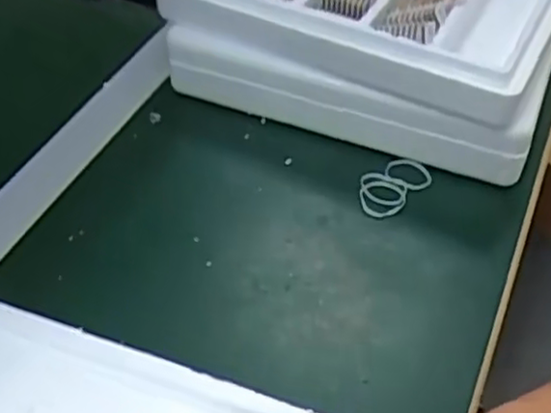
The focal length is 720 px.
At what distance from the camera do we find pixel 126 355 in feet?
1.247

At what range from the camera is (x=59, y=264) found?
44.9 centimetres

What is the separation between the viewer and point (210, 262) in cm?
44.7

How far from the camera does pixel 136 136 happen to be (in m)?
0.520

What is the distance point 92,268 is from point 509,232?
0.903 ft

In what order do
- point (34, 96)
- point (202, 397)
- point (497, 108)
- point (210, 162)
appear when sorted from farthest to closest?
1. point (34, 96)
2. point (210, 162)
3. point (497, 108)
4. point (202, 397)

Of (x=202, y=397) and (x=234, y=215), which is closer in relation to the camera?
(x=202, y=397)

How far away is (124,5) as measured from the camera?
0.717 m

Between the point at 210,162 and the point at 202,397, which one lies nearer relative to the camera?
the point at 202,397

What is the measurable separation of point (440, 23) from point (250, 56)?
132 mm

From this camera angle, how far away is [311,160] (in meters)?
0.512

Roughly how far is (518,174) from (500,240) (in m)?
0.048

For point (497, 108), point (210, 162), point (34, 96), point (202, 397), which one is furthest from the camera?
point (34, 96)

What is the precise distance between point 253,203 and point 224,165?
4.5 cm

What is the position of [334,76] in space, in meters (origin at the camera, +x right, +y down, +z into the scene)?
(0.040, -0.088, 0.484)

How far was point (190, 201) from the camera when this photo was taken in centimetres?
48.1

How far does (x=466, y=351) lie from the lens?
1.457 ft

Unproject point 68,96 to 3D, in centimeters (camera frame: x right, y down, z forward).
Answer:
(-24.1, -12.8, 84.4)

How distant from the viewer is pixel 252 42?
49.7cm

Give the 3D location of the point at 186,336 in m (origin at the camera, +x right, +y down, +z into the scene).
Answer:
(-0.054, 0.080, 0.443)

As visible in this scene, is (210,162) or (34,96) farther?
(34,96)

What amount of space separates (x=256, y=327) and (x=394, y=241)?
0.106m

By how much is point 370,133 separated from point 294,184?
0.067m
